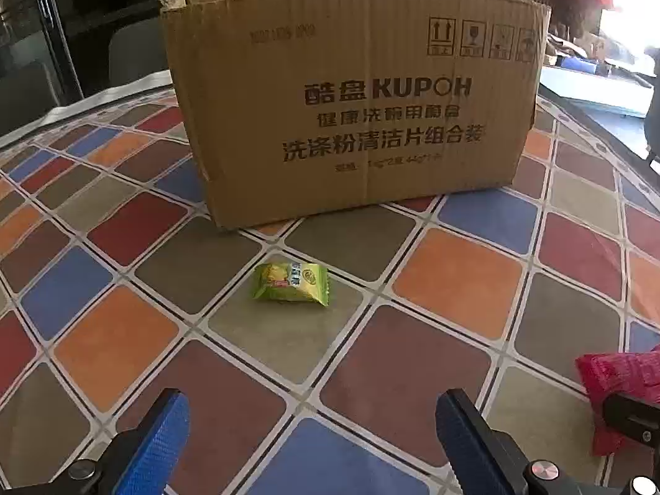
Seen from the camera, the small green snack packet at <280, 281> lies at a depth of 20.1cm.
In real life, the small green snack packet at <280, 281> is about 3.8cm long.
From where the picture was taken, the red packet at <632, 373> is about 13.7cm away.
